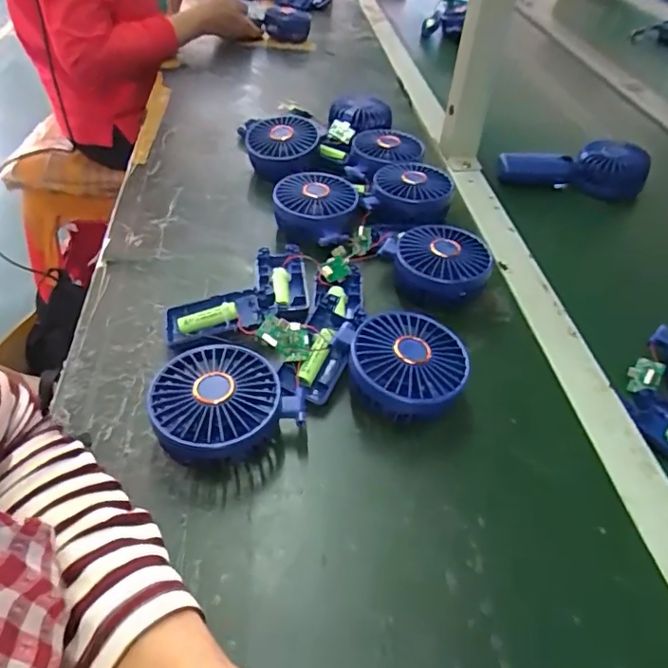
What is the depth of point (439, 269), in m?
0.482
